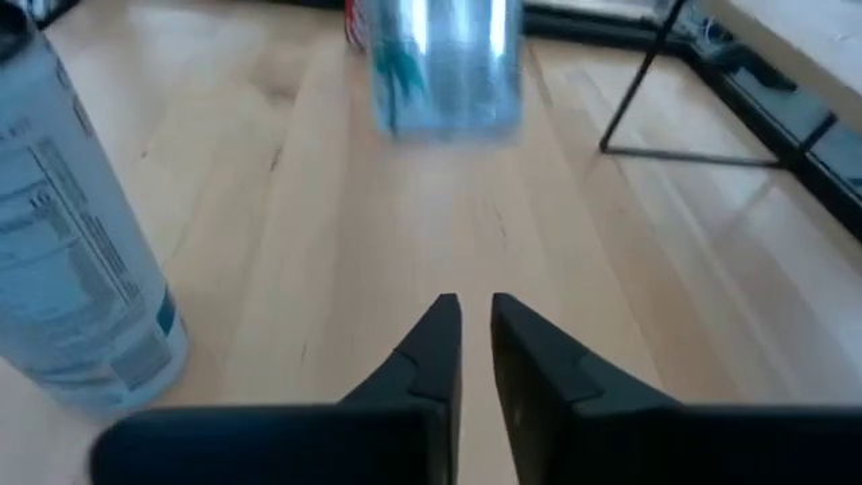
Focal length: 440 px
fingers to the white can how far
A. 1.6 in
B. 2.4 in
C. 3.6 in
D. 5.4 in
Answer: D
